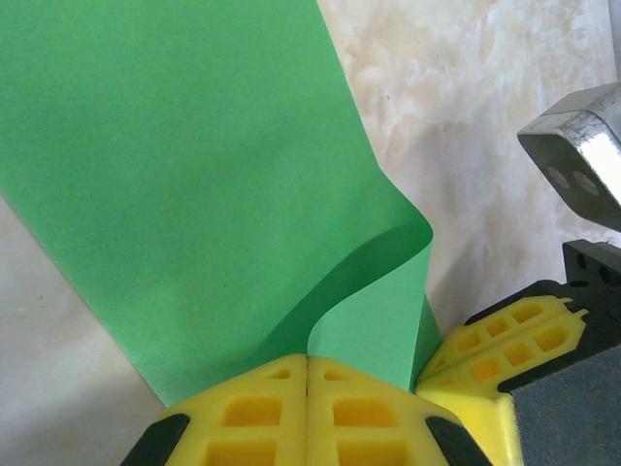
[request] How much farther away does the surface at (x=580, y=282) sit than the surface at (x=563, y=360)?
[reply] Roughly 3.2 cm farther from the camera.
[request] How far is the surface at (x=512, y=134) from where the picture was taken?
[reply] Roughly 21.8 cm.
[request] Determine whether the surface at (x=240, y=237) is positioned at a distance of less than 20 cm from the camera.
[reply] Yes.
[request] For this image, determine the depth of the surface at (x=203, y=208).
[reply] 9.2 cm or so.
